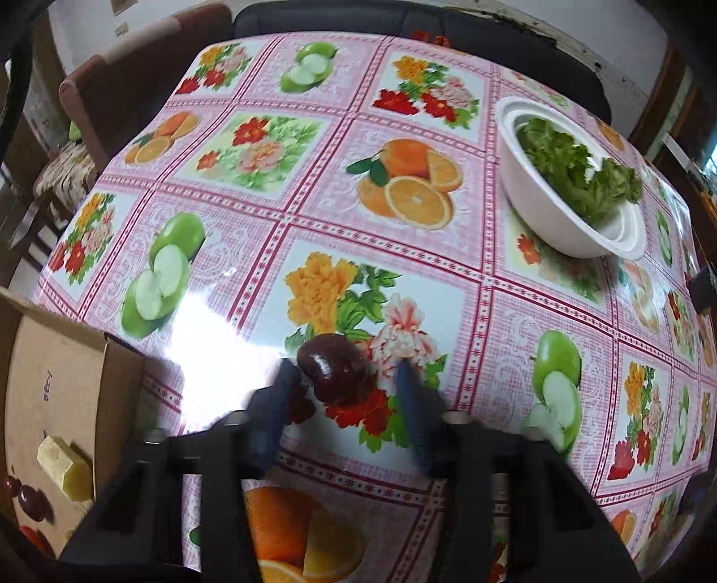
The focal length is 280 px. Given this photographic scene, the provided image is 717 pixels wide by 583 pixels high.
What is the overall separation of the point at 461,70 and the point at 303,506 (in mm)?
368

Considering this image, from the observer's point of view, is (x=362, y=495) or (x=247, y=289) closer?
(x=362, y=495)

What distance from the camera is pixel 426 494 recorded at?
9.9 cm

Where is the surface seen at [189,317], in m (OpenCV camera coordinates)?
(-0.085, 0.013, 0.134)

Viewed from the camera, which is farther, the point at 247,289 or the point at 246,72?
the point at 246,72

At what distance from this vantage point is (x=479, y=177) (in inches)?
7.06

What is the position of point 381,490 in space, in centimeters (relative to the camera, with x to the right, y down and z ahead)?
(1.6, 8.8, 10.1)

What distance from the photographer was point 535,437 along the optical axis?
0.203ft

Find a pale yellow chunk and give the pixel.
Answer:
(67, 467)

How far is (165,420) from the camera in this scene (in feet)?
0.36

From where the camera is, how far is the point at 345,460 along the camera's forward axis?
0.353 feet

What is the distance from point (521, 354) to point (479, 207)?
0.10 m

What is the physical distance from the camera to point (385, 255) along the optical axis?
14.9 cm

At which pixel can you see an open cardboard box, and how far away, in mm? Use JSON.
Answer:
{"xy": [120, 381], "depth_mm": 98}

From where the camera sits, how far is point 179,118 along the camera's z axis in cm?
21.2

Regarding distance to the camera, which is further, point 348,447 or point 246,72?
point 246,72

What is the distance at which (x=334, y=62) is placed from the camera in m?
0.20

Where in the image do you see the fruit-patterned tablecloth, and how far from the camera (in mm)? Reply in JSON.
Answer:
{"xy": [403, 278], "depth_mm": 143}

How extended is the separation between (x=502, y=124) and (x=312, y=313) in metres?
0.16

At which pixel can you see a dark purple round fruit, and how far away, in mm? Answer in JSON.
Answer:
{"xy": [331, 363], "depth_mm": 105}

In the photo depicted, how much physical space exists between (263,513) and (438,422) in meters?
0.09
